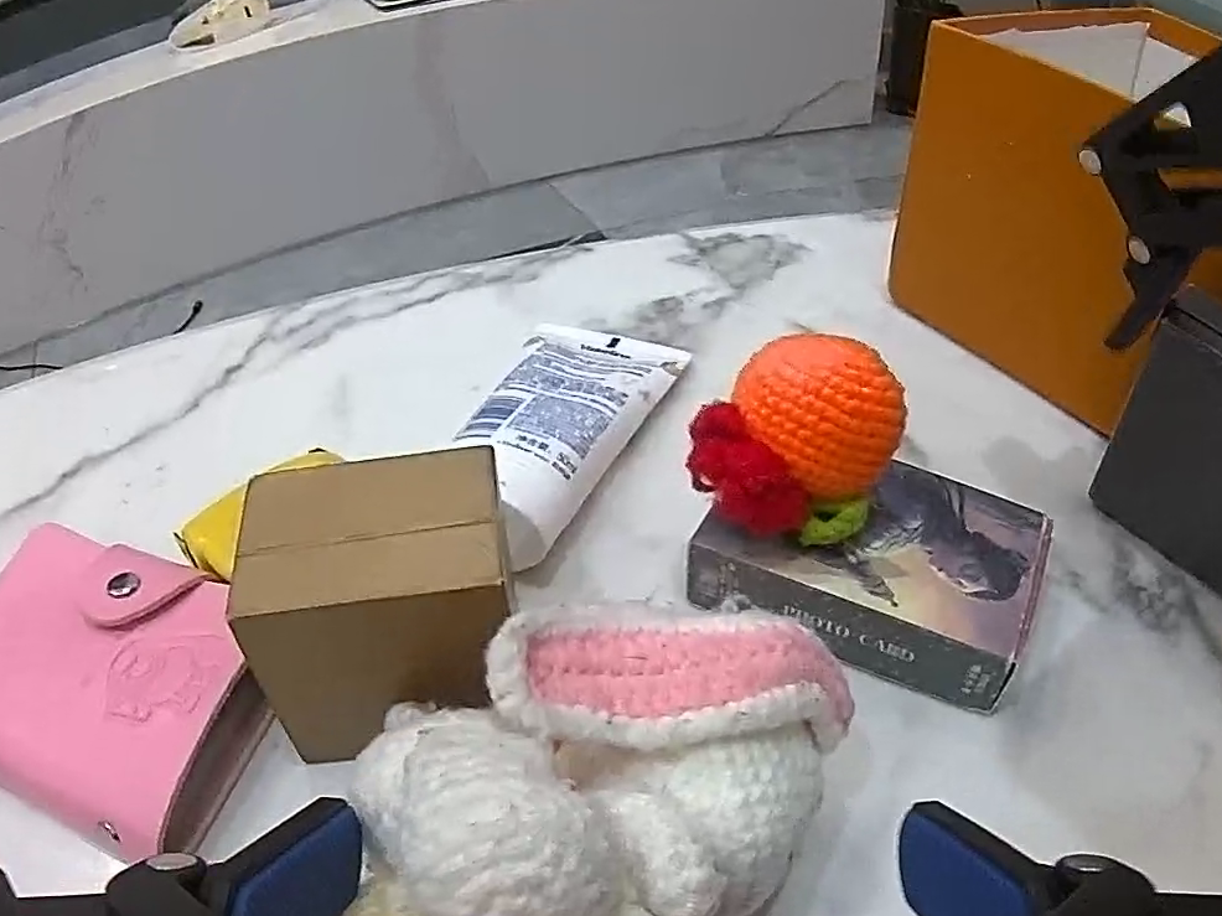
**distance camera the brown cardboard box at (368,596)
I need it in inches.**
The brown cardboard box at (368,596) sits about 7.0 in away.

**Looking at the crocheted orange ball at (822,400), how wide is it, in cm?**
Roughly 4.2 cm.

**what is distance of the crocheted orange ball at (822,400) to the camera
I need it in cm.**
21.4 cm, roughly.

